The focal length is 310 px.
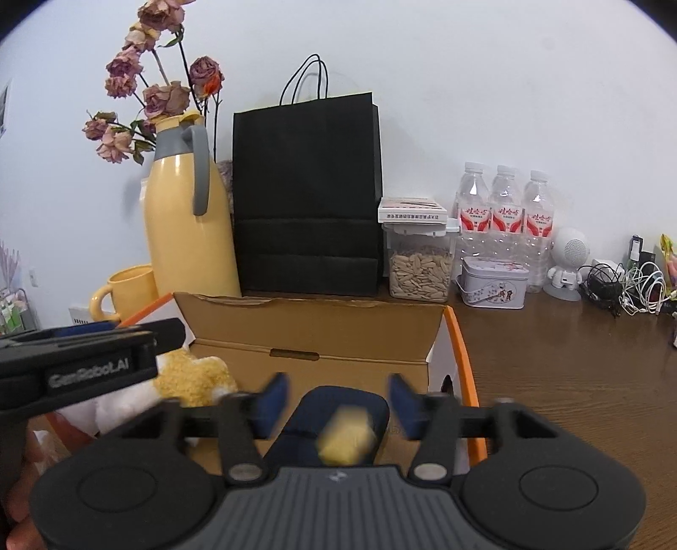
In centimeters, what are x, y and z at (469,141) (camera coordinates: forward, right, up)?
(47.8, 23.7, 29.6)

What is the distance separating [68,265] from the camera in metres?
0.859

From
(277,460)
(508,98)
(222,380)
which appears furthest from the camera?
(508,98)

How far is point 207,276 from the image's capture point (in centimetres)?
43.3

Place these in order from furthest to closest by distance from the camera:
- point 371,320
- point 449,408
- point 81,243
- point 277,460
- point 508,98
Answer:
point 81,243 → point 508,98 → point 371,320 → point 277,460 → point 449,408

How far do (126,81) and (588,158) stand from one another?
35.47 inches

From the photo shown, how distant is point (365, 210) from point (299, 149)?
5.78 inches

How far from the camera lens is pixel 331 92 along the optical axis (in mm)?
494

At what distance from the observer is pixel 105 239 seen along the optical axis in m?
0.760

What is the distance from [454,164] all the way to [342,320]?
38.5 cm

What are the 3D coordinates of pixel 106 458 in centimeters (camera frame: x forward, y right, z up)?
(4.9, -5.1, -3.4)

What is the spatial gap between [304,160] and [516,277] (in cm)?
38.1

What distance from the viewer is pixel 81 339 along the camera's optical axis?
0.093m

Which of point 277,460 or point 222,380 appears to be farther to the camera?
point 222,380

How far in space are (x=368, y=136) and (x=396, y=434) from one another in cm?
39.3

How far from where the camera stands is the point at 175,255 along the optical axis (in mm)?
405

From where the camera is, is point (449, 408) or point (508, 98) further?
point (508, 98)

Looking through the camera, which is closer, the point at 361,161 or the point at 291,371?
the point at 291,371

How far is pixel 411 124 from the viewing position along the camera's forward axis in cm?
49.2

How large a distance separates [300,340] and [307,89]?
1.569 ft

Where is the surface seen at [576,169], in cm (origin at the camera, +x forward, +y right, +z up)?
(43.5, 46.0, 26.4)

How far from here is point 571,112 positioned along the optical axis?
15.34 inches

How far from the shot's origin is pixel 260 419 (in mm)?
86
